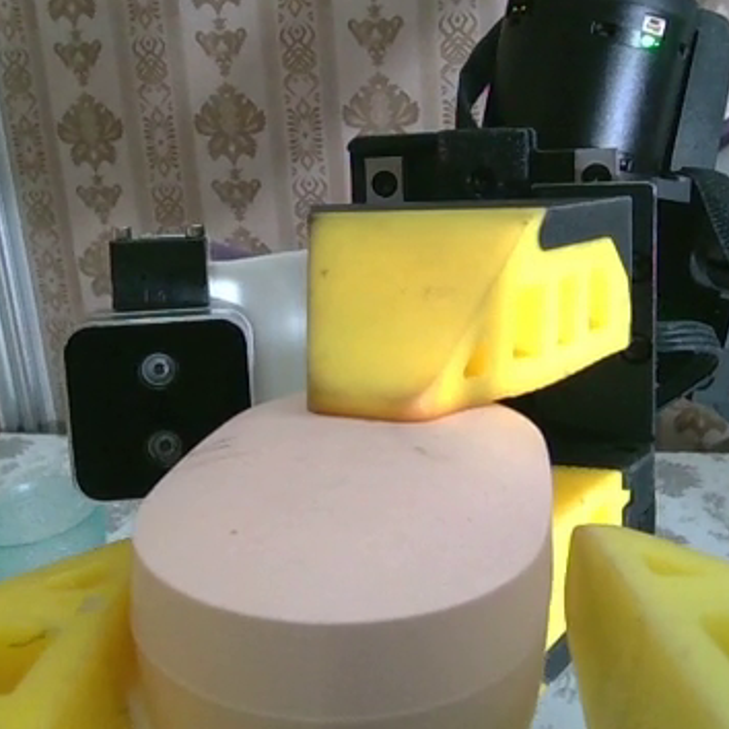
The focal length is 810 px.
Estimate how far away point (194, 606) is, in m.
0.063
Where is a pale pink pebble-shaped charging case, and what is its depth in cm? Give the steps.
Pixel: (340, 575)
Edges: (132, 582), (550, 582)
Span in pixels = 550 − 132 = 418 px
Real span ≈ 3.6 cm
Distance from the camera = focal length × real span ÷ span in pixels = 810 × 3.6 ÷ 418 = 7.0 cm
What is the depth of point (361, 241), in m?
0.105
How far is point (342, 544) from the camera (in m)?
0.067
